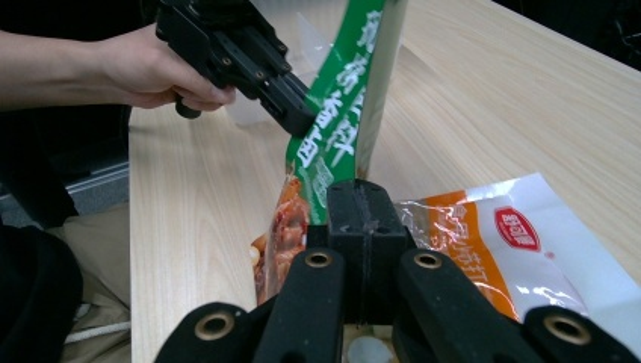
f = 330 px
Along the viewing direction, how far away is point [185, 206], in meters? 0.322
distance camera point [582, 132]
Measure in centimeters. 33.8
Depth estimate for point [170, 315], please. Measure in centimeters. 25.2
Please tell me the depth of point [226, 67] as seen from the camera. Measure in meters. 0.220
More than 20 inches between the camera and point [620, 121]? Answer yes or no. no
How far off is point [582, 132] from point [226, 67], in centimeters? 35.6
